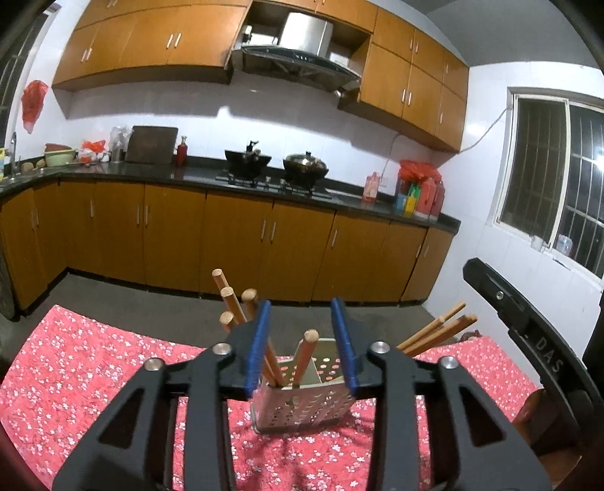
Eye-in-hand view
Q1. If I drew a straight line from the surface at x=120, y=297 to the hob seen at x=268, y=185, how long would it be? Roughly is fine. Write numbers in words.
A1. Four feet

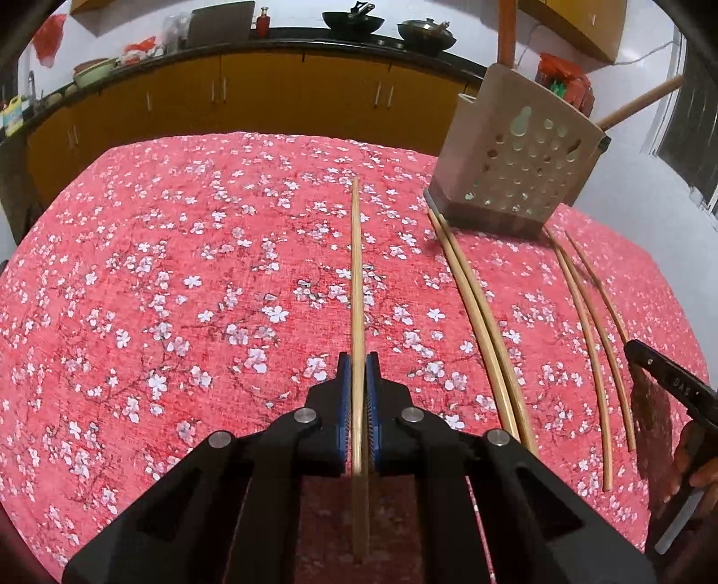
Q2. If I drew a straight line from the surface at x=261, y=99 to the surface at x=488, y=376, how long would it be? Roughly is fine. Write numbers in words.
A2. Four feet

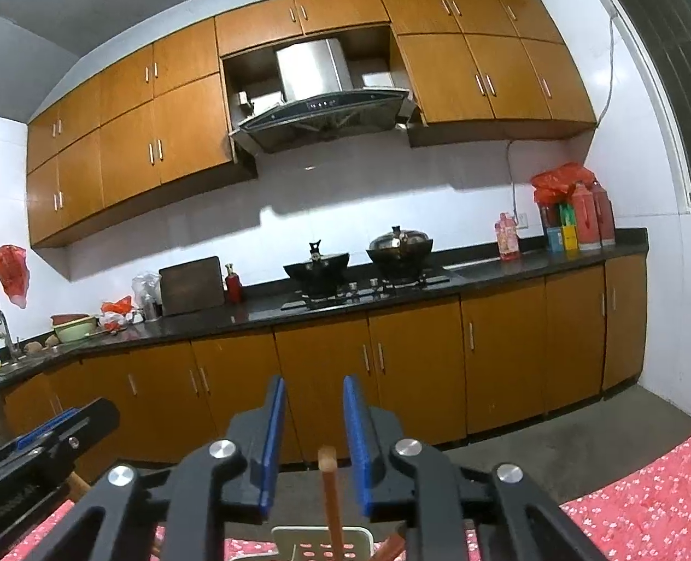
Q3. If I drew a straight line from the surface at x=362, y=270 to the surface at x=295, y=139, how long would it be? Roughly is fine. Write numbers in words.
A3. Three feet

